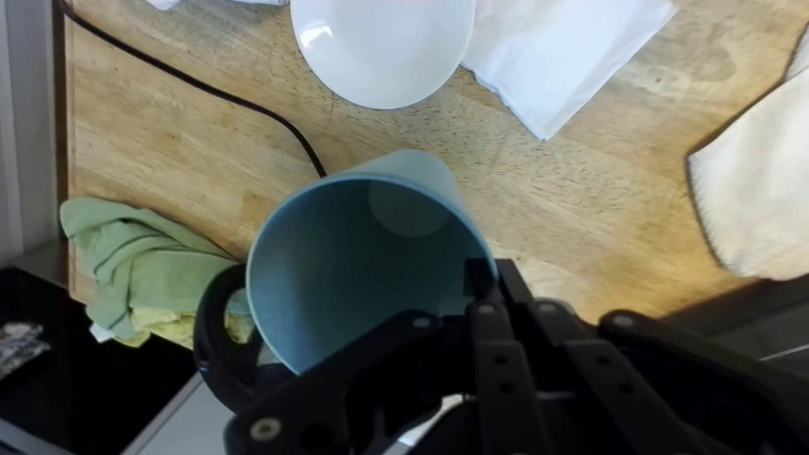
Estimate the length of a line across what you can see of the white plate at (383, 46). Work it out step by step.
Actual span ≈ 15.2 cm
Edge pixels: (303, 54), (462, 54)
Span in pixels = 462 - 303 = 159 px
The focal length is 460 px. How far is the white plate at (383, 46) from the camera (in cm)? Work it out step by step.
Distance from the camera = focal length × actual span / span in pixels = 460 × 15.2 / 159 = 44.0 cm
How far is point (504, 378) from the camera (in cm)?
9.2
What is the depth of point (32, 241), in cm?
162.4
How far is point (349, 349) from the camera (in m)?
0.109
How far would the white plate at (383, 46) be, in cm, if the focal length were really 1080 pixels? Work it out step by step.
Distance from the camera = focal length × actual span / span in pixels = 1080 × 15.2 / 159 = 103.2 cm
